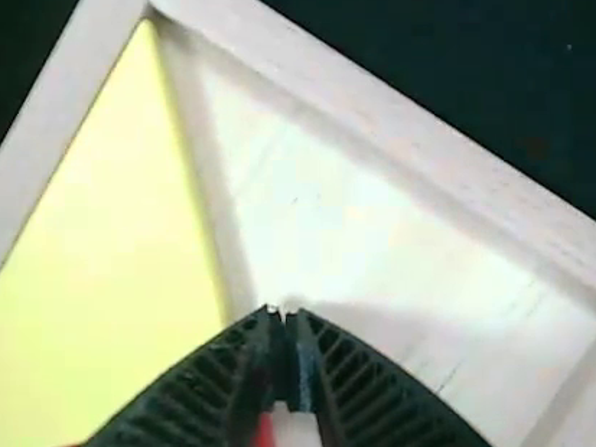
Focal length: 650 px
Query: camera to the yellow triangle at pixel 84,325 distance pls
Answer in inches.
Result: 5
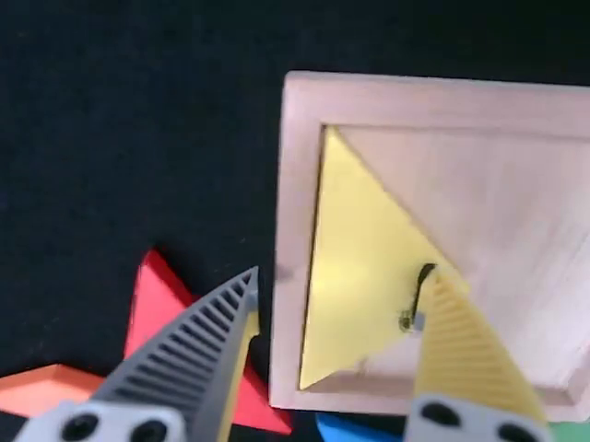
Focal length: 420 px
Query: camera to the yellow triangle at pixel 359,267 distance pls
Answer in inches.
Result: 5
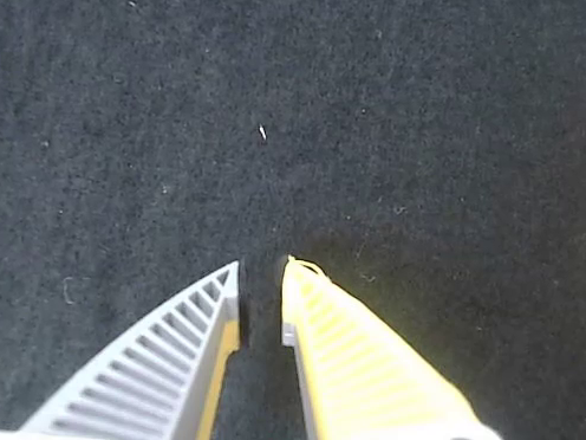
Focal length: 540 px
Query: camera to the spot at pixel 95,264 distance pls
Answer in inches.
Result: 6
